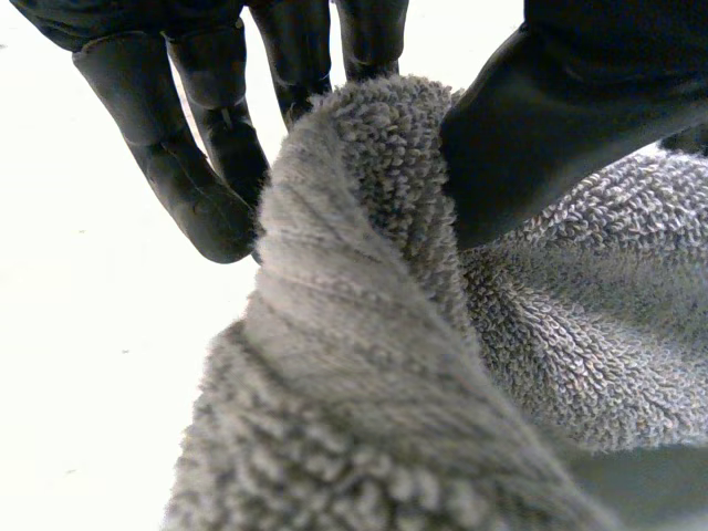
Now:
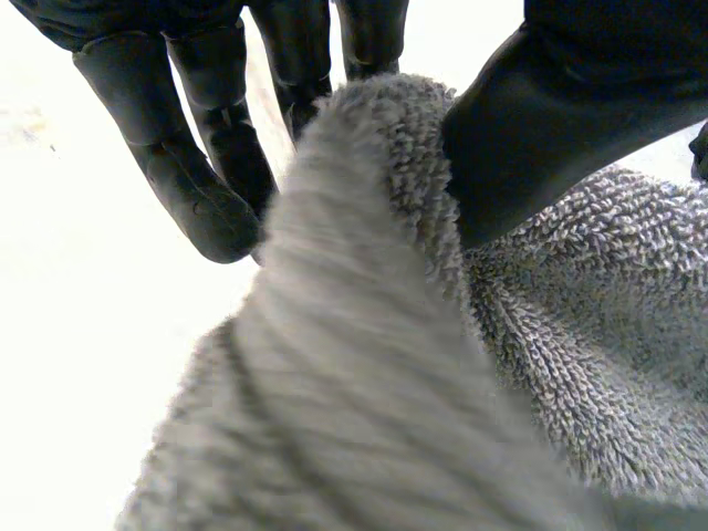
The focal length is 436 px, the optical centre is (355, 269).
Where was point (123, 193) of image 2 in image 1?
[56, 207]
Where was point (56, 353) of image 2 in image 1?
[7, 376]
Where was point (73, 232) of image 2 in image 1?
[8, 253]
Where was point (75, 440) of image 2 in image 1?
[39, 460]
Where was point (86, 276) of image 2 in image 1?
[29, 295]
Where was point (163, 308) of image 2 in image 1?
[114, 317]
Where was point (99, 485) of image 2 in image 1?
[68, 499]
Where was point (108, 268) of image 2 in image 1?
[52, 284]
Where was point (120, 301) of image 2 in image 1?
[68, 316]
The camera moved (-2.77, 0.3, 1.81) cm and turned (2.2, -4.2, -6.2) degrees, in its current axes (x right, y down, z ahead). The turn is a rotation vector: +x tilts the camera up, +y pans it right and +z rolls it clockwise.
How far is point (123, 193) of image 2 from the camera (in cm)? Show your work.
Match in image 1: (56, 207)
Lens distortion: small
With the camera's turn undone = (56, 207) rotated by (-2.2, 4.2, 6.2) degrees = (109, 198)
Shift in x = 109 - 123 = -14 px
Pixels from centre = 109 - 355 = -246 px
Depth = (focal length * move right - pixels from centre * move ahead) / shift = (436 * (-2.77) - (-246) * 1.81) / (-14) = (-1207.72 - (-445.26)) / (-14) = -762.46 / (-14) = 54.5 cm
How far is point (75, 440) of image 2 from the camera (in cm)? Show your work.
Match in image 1: (39, 460)
Lens distortion: small
With the camera's turn undone = (39, 460) rotated by (-2.2, 4.2, 6.2) degrees = (62, 437)
Shift in x = 62 - 75 = -13 px
Pixels from centre = 62 - 355 = -293 px
Depth = (focal length * move right - pixels from centre * move ahead) / shift = (436 * (-2.77) - (-293) * 1.81) / (-13) = (-1207.72 - (-530.33)) / (-13) = -677.39 / (-13) = 52.1 cm
